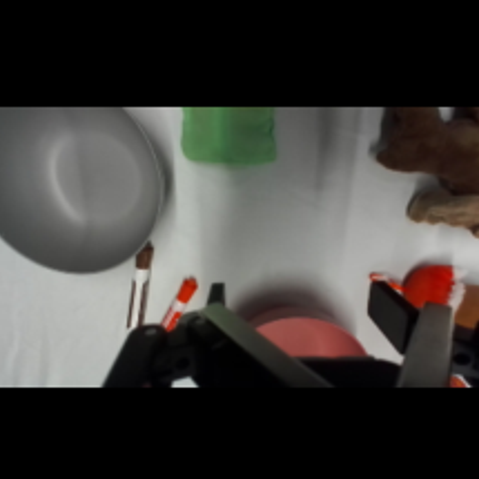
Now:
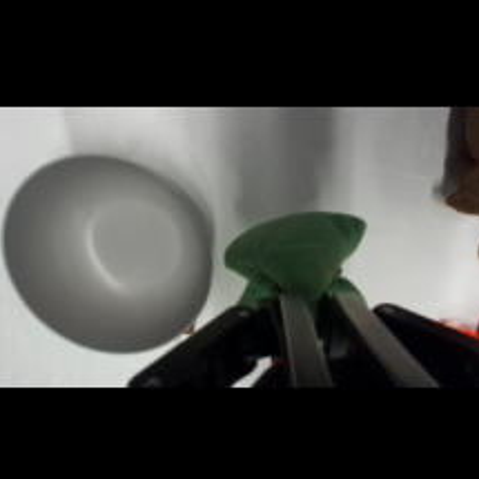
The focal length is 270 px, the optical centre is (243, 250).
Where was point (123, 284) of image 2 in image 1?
[81, 217]
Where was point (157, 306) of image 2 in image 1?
[111, 239]
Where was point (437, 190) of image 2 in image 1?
[372, 149]
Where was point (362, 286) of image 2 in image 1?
[303, 236]
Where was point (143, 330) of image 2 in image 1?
[95, 257]
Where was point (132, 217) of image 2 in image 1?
[91, 151]
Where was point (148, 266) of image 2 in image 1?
[105, 201]
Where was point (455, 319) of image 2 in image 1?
[385, 273]
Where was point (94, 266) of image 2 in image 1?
[53, 196]
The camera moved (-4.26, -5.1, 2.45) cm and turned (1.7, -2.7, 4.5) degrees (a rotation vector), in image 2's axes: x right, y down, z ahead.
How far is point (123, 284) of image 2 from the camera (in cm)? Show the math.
Match in image 1: (81, 217)
Lens distortion: small
With the camera's turn undone = (81, 217) rotated by (-1.7, 2.7, -4.5) degrees = (97, 238)
Parallax in y = 238 - 284 = -46 px
Pixels from centre = 238 - 250 = -12 px
Depth = (focal length × move down - pixels from centre × move ahead) / parallax = (270 × (-5.1) - (-12) × 2.45) / (-46) = (-1377 - (-29.4)) / (-46) = -1347.6 / (-46) = 29.3 cm
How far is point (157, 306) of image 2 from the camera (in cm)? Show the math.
Match in image 1: (111, 239)
Lens distortion: small
With the camera's turn undone = (111, 239) rotated by (-1.7, 2.7, -4.5) degrees = (126, 257)
Parallax in y = 257 - 306 = -49 px
Pixels from centre = 257 - 250 = 7 px
Depth = (focal length × move down - pixels from centre × move ahead) / parallax = (270 × (-5.1) - 7 × 2.45) / (-49) = (-1377 - 17.15) / (-49) = -1394.15 / (-49) = 28.5 cm
